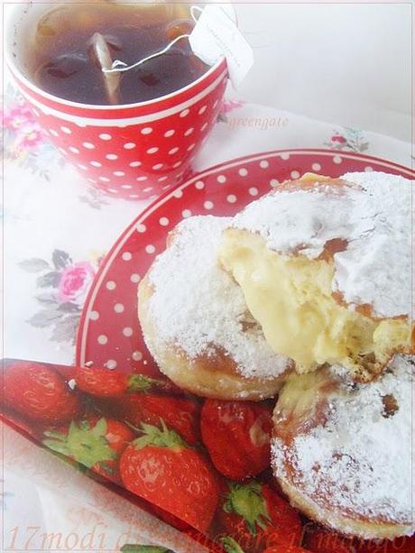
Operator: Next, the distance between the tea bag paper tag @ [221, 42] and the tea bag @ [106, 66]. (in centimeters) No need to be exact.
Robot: 5 centimeters
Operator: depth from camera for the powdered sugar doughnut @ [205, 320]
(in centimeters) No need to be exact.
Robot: 39 centimeters
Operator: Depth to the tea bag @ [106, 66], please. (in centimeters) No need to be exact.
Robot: 43 centimeters
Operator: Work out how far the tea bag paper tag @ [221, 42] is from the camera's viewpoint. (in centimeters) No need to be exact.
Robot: 42 centimeters
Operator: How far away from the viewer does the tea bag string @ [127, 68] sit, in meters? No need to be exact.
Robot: 0.43 meters
